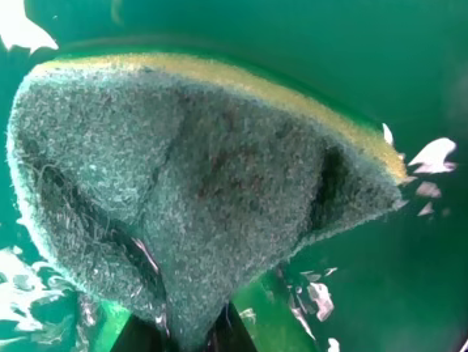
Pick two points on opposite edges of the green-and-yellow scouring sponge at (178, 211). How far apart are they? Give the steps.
Real size ≈ 5.0 cm
Endpoints: (132, 310), (245, 69)
Apparent size = √((245 - 132)² + (310 - 69)²) = 266 px
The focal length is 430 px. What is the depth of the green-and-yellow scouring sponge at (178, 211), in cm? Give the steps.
Depth = focal length · real size / apparent size = 430 · 5.0 / 266 = 8.1 cm
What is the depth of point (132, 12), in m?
0.08
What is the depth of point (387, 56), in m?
0.09
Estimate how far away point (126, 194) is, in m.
0.08
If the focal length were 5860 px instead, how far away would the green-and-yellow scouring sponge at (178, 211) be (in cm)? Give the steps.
Depth = focal length · real size / apparent size = 5860 · 5.0 / 266 = 110.2 cm
